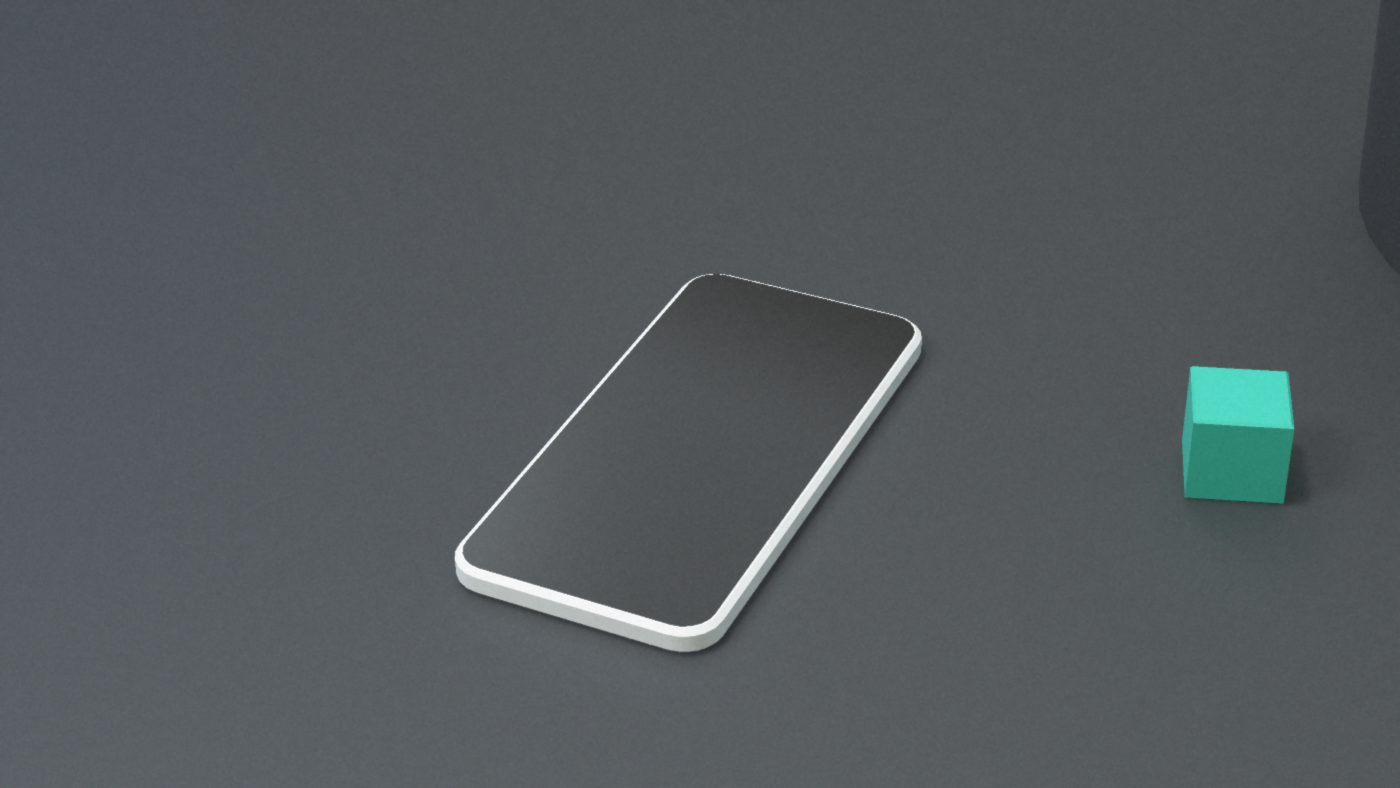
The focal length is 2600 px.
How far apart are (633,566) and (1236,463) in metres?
0.17

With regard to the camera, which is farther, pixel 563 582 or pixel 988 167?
pixel 988 167

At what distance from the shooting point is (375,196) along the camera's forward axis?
2.787ft

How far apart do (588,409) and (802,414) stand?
0.199 feet

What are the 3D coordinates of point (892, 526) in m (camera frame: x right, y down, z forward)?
(0.052, 0.036, 0.703)

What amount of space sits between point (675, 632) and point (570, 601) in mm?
30

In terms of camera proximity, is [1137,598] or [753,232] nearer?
[1137,598]

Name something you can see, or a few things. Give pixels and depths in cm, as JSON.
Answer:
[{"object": "phone", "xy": [691, 462], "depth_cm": 71.4}]

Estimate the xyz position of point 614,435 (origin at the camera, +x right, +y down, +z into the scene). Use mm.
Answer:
(-24, 12, 725)

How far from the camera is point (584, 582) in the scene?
0.67 metres

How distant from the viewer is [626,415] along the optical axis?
733 mm

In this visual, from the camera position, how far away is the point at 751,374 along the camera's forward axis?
0.75m

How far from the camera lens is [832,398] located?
0.74 metres

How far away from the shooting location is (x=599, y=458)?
28.20 inches

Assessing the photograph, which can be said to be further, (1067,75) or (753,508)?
(1067,75)

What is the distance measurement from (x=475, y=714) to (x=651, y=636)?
5.0 centimetres

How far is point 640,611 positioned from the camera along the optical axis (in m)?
0.66

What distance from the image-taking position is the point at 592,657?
661 millimetres
